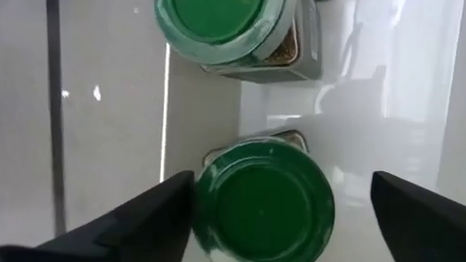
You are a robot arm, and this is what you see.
- By how much, and which way, is the green-lidded spice jar near 263,208 off to the side of the gripper?
- 8 mm to the left
